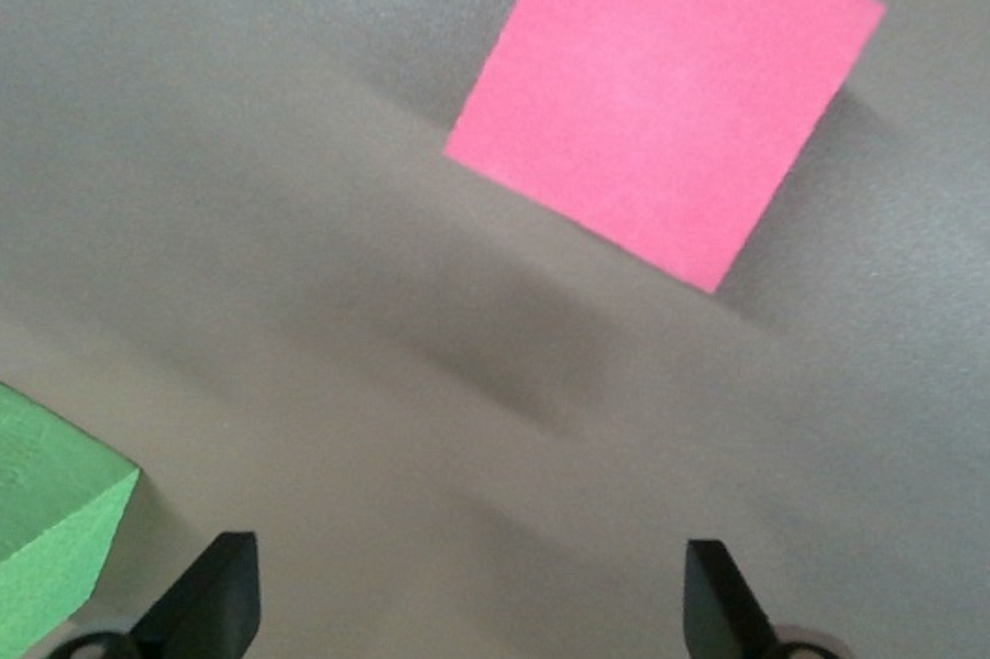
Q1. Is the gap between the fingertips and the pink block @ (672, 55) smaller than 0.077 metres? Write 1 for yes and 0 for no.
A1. 0

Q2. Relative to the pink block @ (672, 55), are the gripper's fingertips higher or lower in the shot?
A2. lower

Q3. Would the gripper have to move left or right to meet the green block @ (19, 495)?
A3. left

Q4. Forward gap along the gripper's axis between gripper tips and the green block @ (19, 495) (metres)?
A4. 0.043

